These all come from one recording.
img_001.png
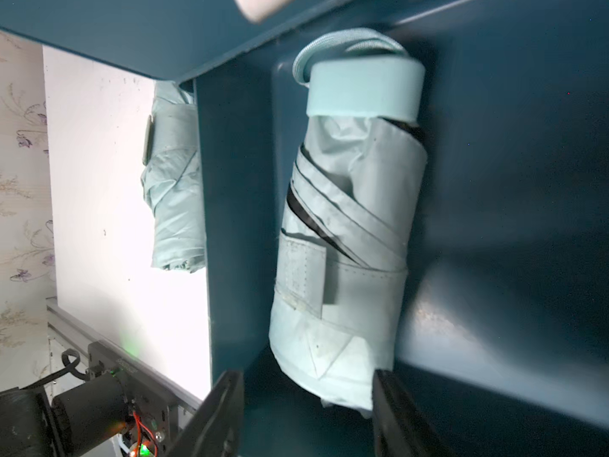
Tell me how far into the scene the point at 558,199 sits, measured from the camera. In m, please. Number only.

0.11

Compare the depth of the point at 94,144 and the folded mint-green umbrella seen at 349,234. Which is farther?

point at 94,144

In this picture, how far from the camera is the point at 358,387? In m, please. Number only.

0.14

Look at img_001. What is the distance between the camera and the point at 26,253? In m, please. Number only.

0.49

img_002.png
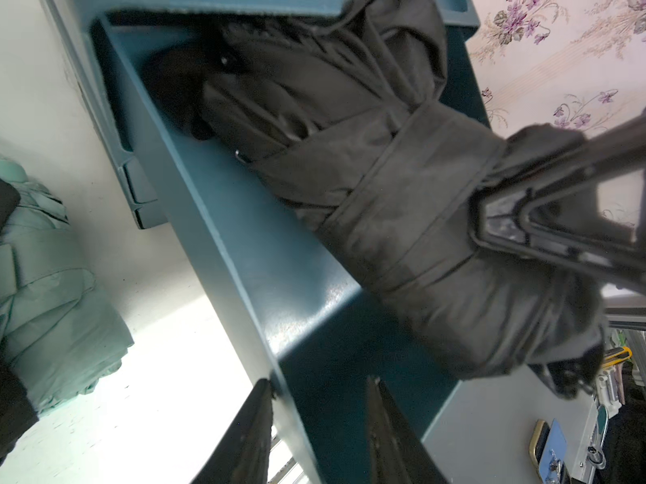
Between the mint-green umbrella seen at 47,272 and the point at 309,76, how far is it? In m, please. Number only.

0.21

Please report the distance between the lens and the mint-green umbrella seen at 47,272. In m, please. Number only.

0.18

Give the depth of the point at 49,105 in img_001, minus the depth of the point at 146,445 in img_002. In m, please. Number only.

0.21

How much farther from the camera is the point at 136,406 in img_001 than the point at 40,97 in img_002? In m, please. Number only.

0.08

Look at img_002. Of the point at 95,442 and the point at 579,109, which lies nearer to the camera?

point at 95,442

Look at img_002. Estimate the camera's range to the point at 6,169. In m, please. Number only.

0.19

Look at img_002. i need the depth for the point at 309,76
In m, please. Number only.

0.08

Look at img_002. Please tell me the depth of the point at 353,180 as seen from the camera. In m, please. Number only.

0.09

